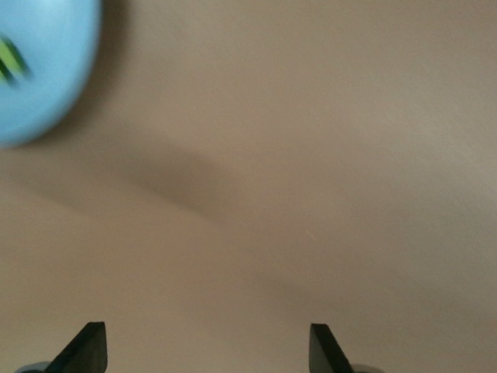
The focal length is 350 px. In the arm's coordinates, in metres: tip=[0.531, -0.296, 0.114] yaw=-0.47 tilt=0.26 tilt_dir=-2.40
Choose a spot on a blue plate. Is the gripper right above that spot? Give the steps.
Blue plate: pixel (53, 29)
Where the gripper would land: (230, 241)
Gap right in the image ≈ -0.115 m
Gap up in the image ≈ 0.154 m
Image right, in the arm's axes = (cos(yaw), sin(yaw)) = (cos(-0.47), sin(-0.47)) = (0.892, -0.453)
Image up, in the arm's axes = (-sin(yaw), cos(yaw)) = (0.453, 0.892)
Move = gap right × image right + gap up × image up = -0.115 × (0.892, -0.453) + 0.154 × (0.453, 0.892) = (-0.033, 0.189) m
Goal = tip + move = (0.531, -0.296) + (-0.033, 0.189) = (0.498, -0.107) m
Distance to move = √((-0.033)² + 0.189²) = 0.192 m
Lined up (within 0.02 m)? 0.192 ≥ 0.02, so no
